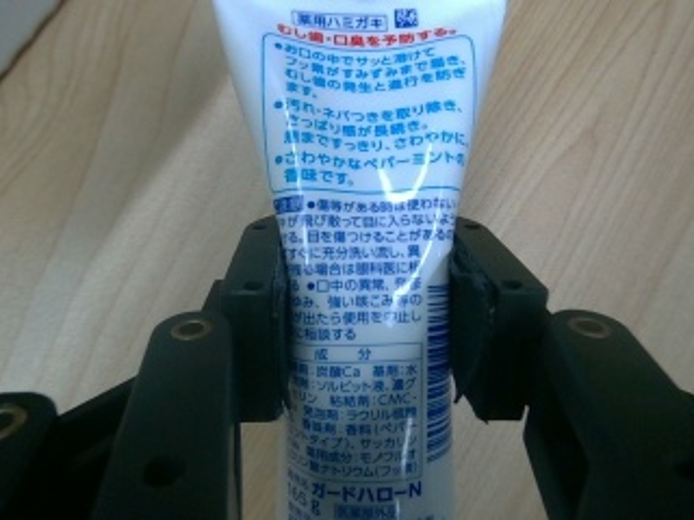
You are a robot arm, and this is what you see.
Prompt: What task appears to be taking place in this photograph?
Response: Gripping a tube of toothpaste

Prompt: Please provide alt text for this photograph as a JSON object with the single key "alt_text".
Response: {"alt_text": "A white tube with Japanese text held between two black gripper fingers above a pale wood-grain surface."}

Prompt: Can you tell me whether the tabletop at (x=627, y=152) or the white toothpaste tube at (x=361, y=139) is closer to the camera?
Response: The white toothpaste tube.

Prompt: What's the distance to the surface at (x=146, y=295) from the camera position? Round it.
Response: 13 cm.

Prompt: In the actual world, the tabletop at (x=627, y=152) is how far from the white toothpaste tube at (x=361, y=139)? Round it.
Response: 10 cm.

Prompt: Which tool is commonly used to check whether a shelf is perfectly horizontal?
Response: A spirit level

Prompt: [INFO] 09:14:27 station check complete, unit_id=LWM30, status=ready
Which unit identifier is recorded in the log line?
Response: LWM30

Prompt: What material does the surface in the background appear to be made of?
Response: The surface appears to be made of light-coloured wood or a wood-effect laminate.

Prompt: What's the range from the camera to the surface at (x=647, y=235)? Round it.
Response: 14 cm.

